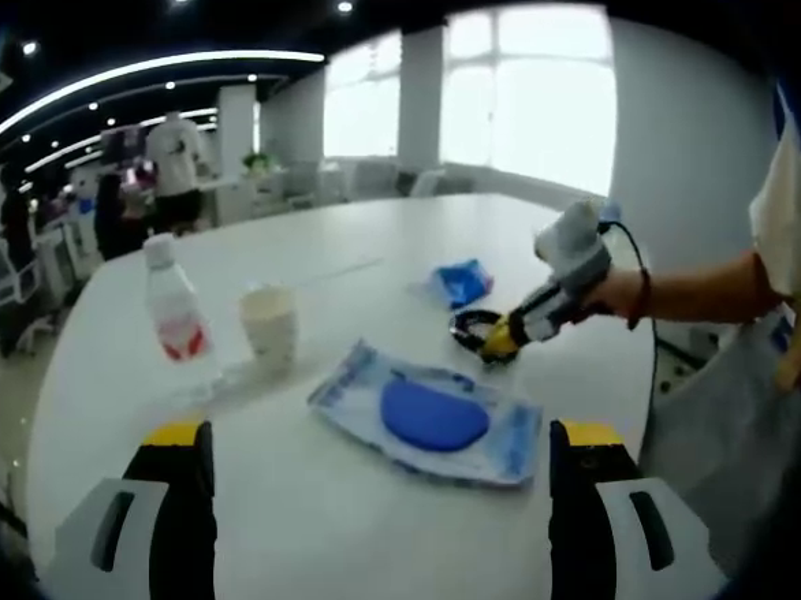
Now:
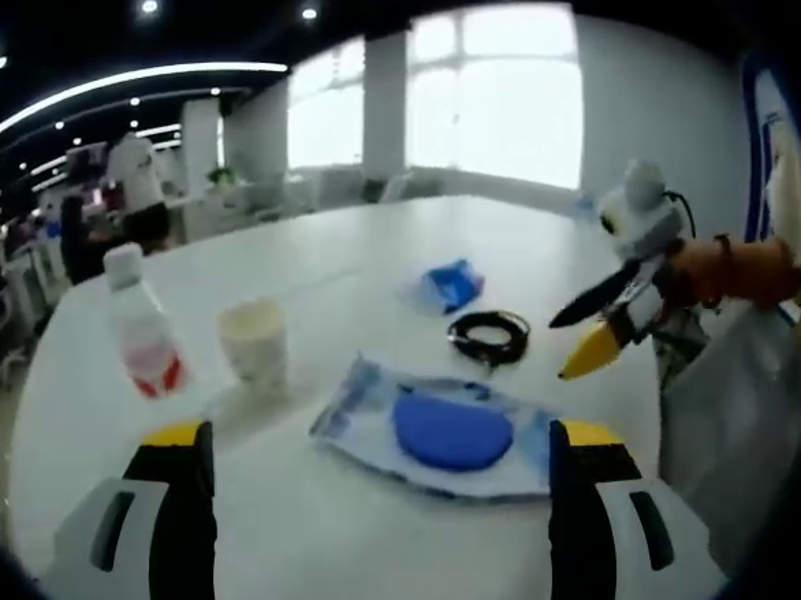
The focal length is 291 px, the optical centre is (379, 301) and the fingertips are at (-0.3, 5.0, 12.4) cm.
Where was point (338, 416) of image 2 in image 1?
[335, 390]
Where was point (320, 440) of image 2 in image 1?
[315, 409]
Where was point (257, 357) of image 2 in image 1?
[270, 335]
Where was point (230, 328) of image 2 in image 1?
[248, 310]
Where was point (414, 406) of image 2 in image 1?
[403, 390]
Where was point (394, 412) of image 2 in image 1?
[383, 393]
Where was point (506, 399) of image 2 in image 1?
[489, 393]
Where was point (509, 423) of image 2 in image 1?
[485, 414]
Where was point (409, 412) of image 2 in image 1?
[397, 394]
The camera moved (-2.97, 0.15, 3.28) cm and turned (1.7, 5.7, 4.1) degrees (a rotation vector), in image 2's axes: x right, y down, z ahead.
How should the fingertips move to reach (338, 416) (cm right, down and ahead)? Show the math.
Match in image 1: (335, 390)
Lens distortion: small
With the camera's turn undone = (335, 390) rotated by (-1.7, -5.7, -4.1) degrees = (311, 405)
Parallax in x = 311 - 338 = -27 px
Pixels from centre = 311 - 379 = -68 px
Depth = (focal length · move right - pixels from centre · move ahead) / parallax = (291 · (-2.97) - (-68) · 3.28) / (-27) = (-864.27 - (-223.04)) / (-27) = -641.23 / (-27) = 23.7 cm
Right of the camera ≈ -3.5 cm
Down from the camera ≈ 9.9 cm
From the fingertips = (right, down, depth) - fingertips = (-3.5, 9.9, 23.7) - (-0.3, 5.0, 12.4) = (-3.2, 4.9, 11.3) cm
If I closed now, would that point be between the fingertips? no
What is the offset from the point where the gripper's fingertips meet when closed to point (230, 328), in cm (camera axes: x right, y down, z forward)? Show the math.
Match in image 1: (248, 310)
Lens distortion: too large to triangulate
Depth ≈ 24.3 cm
Right of the camera ≈ -13.8 cm
Down from the camera ≈ 2.5 cm
From the fingertips = (right, down, depth) - fingertips = (-13.8, 2.5, 24.3) - (-0.3, 5.0, 12.4) = (-13.5, -2.5, 11.9) cm
If I closed now, would that point be between the fingertips? no
